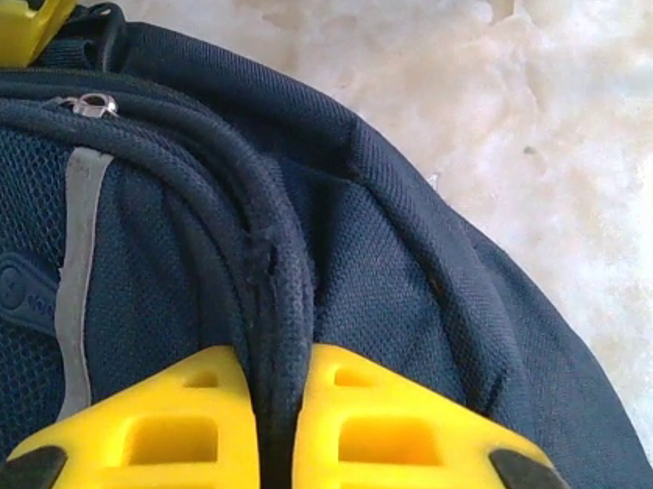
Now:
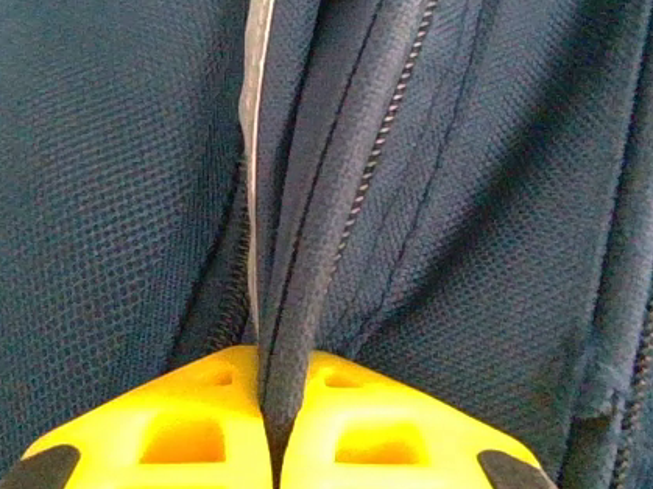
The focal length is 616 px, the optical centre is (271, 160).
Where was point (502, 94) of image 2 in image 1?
hidden
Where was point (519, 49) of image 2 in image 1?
hidden
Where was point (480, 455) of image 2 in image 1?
on the gripper
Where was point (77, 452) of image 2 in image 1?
on the gripper
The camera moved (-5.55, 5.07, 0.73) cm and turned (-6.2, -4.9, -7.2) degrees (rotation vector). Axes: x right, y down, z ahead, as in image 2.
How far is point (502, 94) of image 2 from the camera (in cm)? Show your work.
In image 1: hidden, so can't triangulate
Depth by eye: about 10.4 cm
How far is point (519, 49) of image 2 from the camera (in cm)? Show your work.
In image 1: hidden, so can't triangulate
Depth by eye: about 10.6 cm
